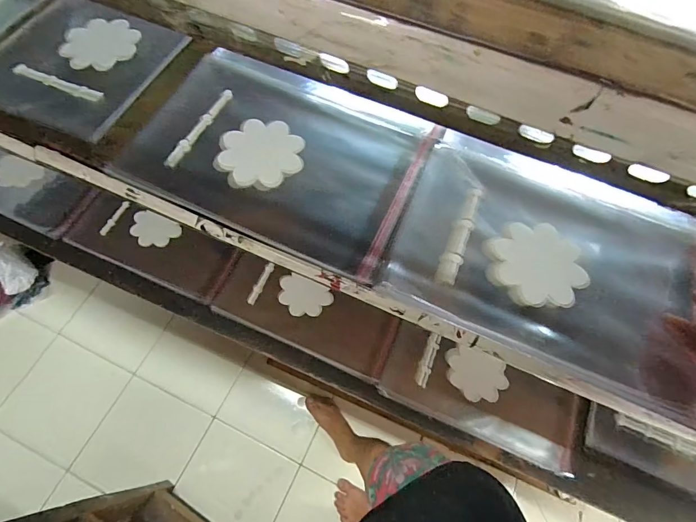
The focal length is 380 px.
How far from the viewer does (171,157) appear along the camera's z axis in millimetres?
530

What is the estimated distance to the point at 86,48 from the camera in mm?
625

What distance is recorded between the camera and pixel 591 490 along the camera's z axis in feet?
2.35

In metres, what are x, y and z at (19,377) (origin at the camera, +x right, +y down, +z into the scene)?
(-1.077, 0.380, 1.259)

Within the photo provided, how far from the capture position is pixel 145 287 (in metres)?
0.91

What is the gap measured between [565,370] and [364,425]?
85.1 cm

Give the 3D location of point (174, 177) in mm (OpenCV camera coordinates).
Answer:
(-234, -113, 519)

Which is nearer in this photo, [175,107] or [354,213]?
[354,213]

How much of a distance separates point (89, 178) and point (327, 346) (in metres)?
0.54

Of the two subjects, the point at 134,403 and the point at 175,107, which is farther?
the point at 134,403

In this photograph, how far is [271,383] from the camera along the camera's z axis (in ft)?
4.03

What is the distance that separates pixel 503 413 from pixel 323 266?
561 mm

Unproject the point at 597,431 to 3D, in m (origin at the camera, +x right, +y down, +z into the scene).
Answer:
(0.483, 0.331, 0.745)

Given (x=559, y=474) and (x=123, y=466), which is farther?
(x=123, y=466)

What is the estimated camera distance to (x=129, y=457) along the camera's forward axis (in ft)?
3.70

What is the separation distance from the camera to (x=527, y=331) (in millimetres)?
445

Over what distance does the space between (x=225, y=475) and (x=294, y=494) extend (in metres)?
0.22

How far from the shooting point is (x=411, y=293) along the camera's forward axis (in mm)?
453

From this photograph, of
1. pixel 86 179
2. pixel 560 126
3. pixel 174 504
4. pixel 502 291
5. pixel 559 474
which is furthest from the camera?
pixel 174 504

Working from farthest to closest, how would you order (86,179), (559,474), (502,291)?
1. (559,474)
2. (86,179)
3. (502,291)

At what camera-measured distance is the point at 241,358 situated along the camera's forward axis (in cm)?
124.1

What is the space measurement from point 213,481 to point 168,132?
1027mm

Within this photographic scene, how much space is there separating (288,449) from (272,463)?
0.192ft
